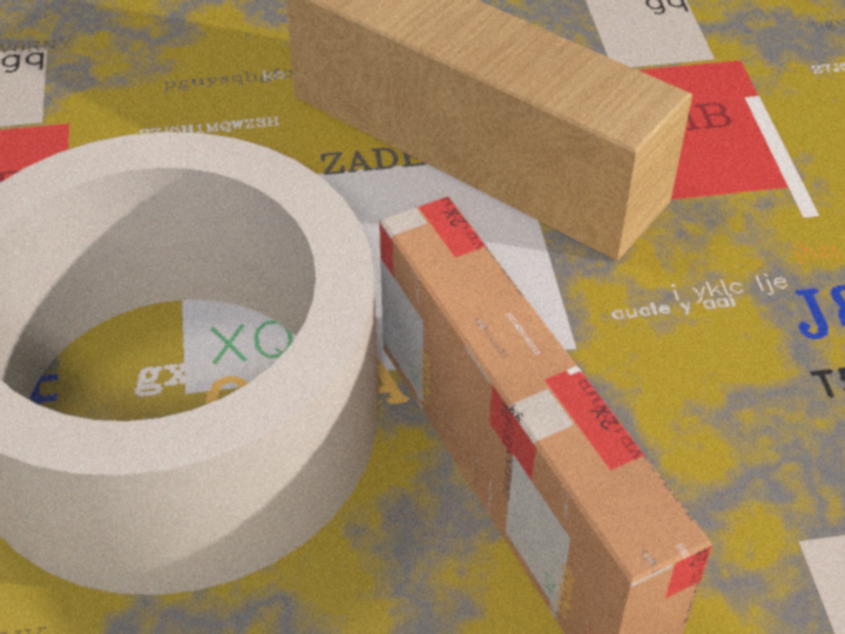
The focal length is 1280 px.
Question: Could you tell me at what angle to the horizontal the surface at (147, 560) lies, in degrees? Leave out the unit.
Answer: 90

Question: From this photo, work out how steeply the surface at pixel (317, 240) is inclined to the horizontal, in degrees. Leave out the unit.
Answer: 0

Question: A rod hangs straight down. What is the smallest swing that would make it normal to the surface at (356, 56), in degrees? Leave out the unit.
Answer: 90

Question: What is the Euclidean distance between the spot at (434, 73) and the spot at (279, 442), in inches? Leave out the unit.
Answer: 5.3

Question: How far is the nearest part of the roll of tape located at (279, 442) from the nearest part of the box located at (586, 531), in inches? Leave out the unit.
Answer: 0.2

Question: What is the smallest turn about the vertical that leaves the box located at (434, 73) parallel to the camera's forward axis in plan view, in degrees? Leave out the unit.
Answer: 53

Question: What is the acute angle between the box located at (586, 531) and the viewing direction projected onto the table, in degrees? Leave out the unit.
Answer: 27

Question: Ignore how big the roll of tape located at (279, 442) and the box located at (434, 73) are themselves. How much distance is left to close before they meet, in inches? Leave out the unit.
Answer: 2.4

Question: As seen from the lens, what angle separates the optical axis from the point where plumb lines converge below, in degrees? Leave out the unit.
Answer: 41

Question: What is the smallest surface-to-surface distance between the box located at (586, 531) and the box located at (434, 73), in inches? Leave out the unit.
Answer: 1.9

